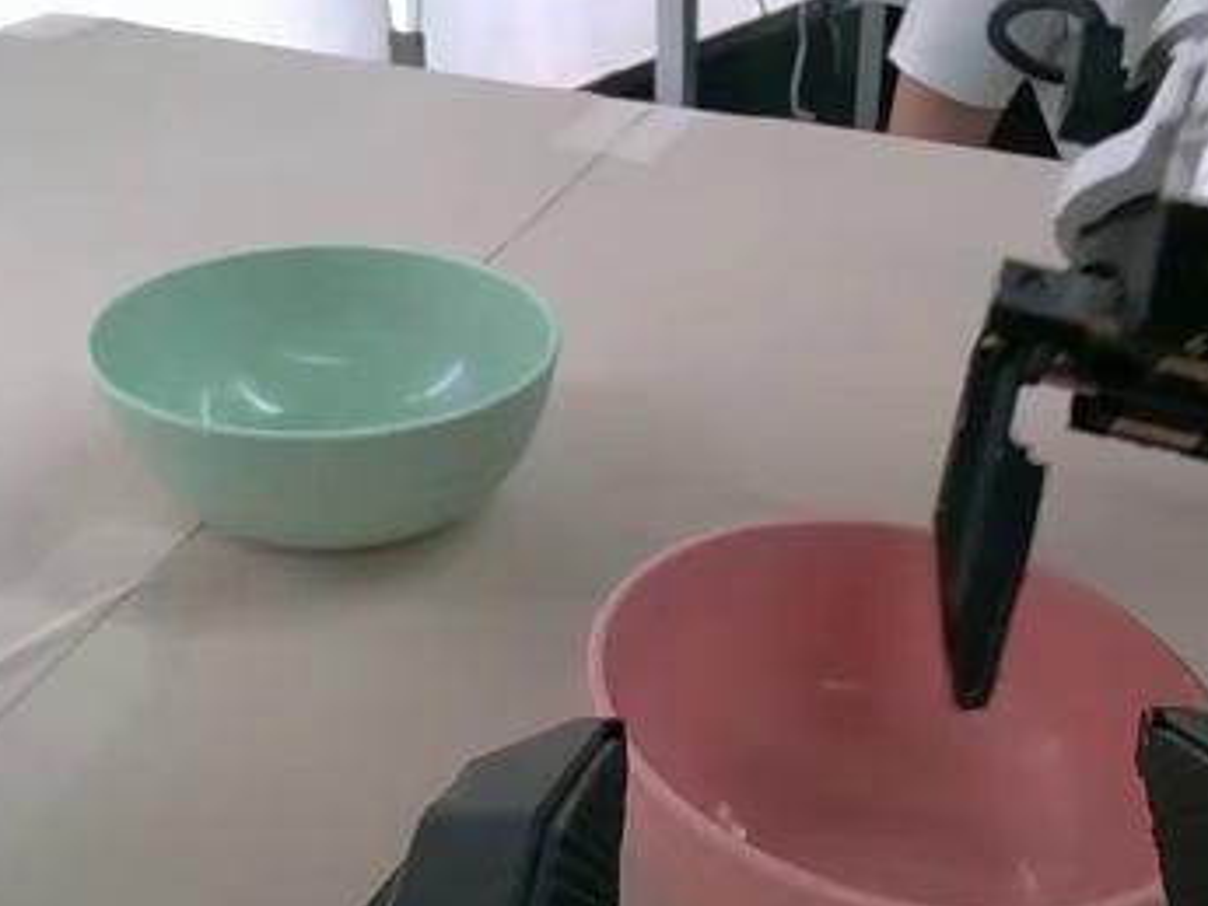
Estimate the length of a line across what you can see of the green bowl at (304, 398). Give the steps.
True size ≈ 12.1 cm
Opposite edges: (103, 398), (544, 398)
Apparent size = 544 - 103 = 441 px
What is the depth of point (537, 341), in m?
0.436
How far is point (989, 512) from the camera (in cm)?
29.0
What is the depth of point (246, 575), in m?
0.404
